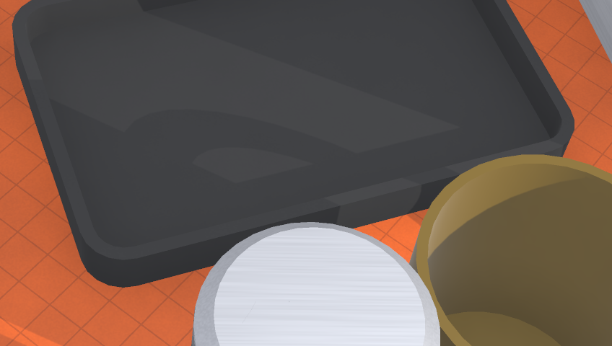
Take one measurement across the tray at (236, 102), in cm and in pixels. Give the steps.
Real span ≈ 17.5 cm
Endpoints: (46, 153), (521, 27)
Apparent span = √((521 - 46)² + (153 - 27)²) = 491 px
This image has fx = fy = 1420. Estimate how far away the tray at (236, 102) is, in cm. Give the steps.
Distance from the camera = focal length × real span / apparent span = 1420 × 17.5 / 491 = 50.6 cm
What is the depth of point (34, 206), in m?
0.47
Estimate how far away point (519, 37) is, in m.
0.51
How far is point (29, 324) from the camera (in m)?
0.44
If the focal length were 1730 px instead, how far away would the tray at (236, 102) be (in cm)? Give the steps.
Distance from the camera = focal length × real span / apparent span = 1730 × 17.5 / 491 = 61.7 cm
